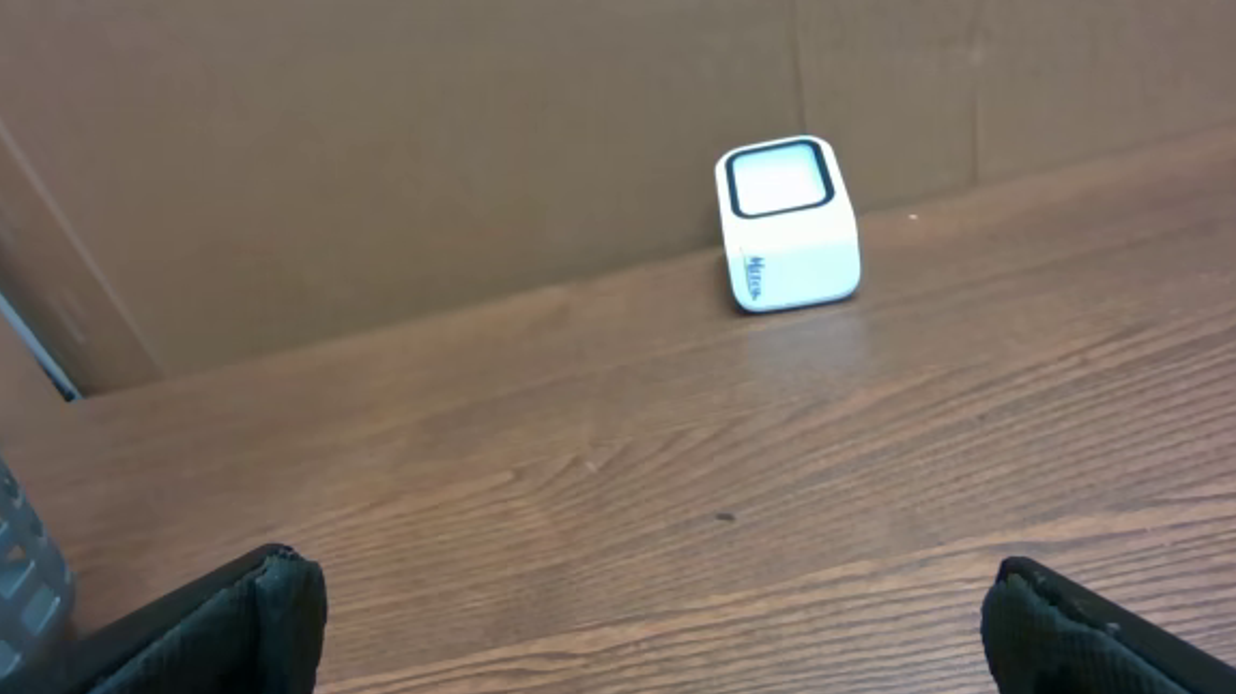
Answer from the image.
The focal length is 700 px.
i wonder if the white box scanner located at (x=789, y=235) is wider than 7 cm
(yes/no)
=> Yes.
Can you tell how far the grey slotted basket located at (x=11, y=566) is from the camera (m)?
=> Roughly 0.302 m from the viewpoint.
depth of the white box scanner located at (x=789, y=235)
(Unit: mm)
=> Depth: 474 mm.
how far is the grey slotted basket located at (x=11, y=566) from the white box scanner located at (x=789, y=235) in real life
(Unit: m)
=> 0.445 m
